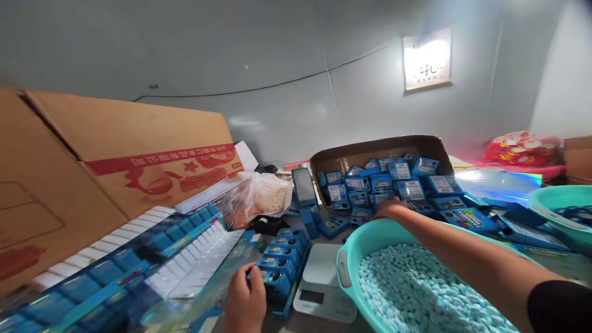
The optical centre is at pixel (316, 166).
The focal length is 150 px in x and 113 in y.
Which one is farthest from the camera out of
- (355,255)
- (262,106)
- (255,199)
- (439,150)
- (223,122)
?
(262,106)

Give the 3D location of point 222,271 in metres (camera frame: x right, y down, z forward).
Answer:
(-0.264, 0.393, 0.411)

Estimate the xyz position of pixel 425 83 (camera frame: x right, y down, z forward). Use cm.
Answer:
(76.1, -77.2, 101.3)

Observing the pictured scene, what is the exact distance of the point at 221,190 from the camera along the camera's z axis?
64.4 centimetres

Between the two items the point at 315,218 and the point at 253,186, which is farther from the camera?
the point at 253,186

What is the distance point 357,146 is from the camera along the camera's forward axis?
628 millimetres

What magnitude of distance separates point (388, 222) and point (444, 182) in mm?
291

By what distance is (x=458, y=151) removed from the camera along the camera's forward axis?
1441 mm

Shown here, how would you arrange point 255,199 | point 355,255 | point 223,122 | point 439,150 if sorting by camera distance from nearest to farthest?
point 355,255
point 439,150
point 255,199
point 223,122

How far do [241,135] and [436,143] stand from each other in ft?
4.623

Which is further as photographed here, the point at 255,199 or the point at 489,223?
the point at 255,199

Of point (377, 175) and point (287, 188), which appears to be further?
point (287, 188)

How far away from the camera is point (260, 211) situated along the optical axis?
70.1cm

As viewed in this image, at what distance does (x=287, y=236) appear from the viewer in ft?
1.456

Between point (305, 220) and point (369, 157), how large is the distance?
470 millimetres

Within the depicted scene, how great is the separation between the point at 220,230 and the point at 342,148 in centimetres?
65.9

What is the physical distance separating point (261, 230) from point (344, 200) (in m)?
0.371

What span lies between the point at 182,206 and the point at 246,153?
27.59 inches

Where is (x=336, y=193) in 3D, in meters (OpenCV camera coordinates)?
(0.091, 0.154, 0.642)

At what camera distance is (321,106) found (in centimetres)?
116.1

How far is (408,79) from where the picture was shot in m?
1.006

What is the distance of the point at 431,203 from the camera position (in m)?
0.496

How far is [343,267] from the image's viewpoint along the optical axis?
0.976 ft
